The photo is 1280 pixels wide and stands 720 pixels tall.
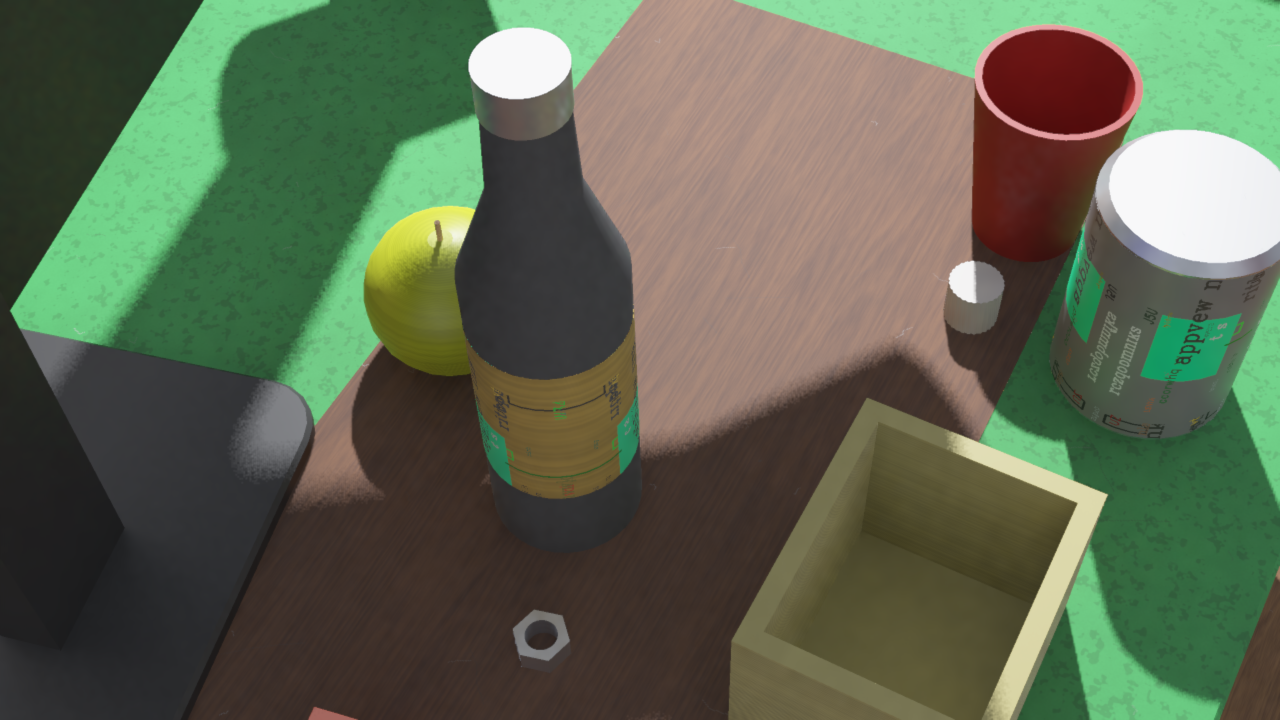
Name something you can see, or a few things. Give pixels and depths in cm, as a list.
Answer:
- nut (538, 626): 62.6 cm
- cap (973, 297): 69.6 cm

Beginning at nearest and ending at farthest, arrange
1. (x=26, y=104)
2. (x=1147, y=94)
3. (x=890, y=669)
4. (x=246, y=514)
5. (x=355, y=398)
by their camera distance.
(x=26, y=104)
(x=890, y=669)
(x=246, y=514)
(x=355, y=398)
(x=1147, y=94)

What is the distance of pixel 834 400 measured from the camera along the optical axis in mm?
692

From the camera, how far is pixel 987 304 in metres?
0.70

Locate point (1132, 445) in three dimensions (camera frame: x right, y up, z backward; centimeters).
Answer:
(20.1, -3.5, -67.6)

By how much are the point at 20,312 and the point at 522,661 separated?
0.29 metres

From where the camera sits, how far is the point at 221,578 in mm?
637

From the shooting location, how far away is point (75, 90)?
1.987 feet

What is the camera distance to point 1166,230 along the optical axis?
600 mm

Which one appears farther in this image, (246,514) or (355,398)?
(355,398)

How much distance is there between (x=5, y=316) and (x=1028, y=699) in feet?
1.26

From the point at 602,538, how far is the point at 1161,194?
0.25m

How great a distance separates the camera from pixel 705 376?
701mm

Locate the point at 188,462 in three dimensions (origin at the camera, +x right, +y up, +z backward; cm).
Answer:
(-18.2, -4.1, -67.0)

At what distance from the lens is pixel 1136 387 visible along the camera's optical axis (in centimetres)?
64.8

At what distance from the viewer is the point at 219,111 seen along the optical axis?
2.644ft

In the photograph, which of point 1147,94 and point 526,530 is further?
point 1147,94

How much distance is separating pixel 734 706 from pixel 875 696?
67mm
